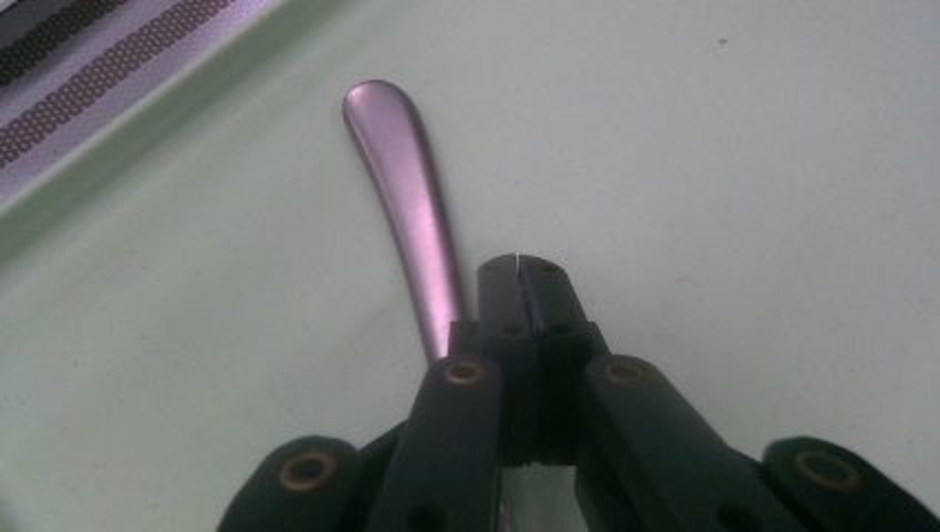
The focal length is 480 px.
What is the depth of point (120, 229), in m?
0.118
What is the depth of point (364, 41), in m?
0.136
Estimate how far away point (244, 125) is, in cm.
12.7
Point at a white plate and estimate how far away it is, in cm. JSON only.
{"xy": [686, 145], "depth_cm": 13.0}
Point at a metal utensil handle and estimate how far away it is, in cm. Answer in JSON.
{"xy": [382, 120], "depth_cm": 12.7}
